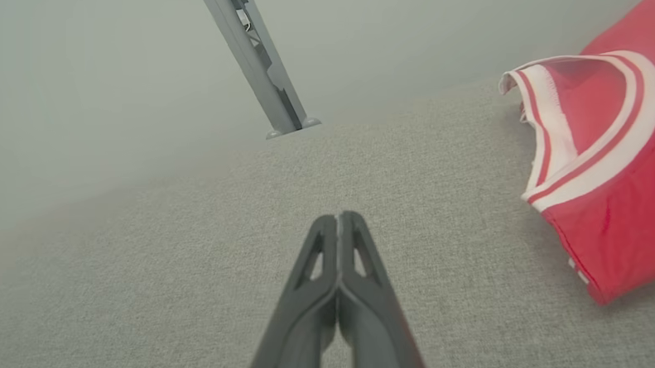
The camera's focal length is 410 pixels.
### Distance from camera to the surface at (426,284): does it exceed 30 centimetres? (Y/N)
N

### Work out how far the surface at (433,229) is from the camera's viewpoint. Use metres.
around 0.244 metres

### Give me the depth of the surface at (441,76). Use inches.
around 26.6 inches

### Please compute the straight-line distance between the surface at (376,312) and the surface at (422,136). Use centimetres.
around 27.1 centimetres

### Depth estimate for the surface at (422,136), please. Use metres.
around 0.330 metres

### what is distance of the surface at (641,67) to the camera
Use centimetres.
around 21.0 centimetres

